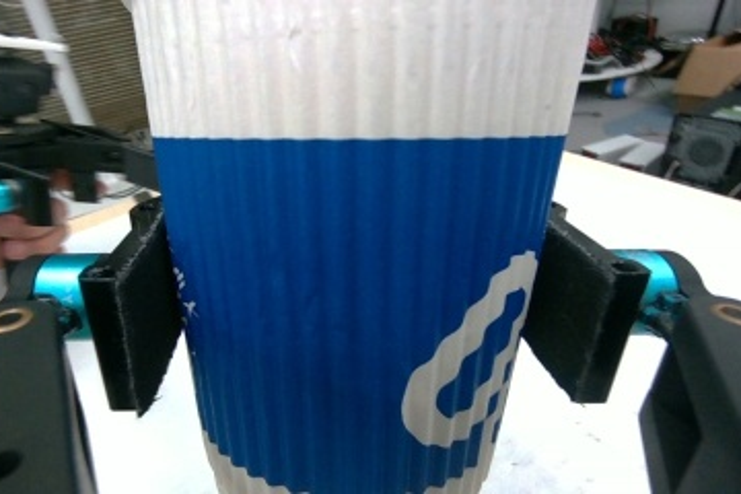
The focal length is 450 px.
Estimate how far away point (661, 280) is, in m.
0.078
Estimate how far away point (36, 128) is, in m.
0.275
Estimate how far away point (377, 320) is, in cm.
6.4
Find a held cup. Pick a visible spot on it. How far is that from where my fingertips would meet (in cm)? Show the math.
Where the fingertips would meet: at (342, 272), depth ≈ 11.2 cm
Held cup: at (355, 256), depth ≈ 6.1 cm
Ahead = object depth − fingertip depth = 6.1 − 11.2 = -5.1 cm
Right of the fingertips ≈ -0.2 cm
Down from the fingertips ≈ -0.5 cm
Total distance = √(ahead² + right² + down²) = √((-5.1)² + (-0.2)² + (-0.5)²) = 5.1 cm
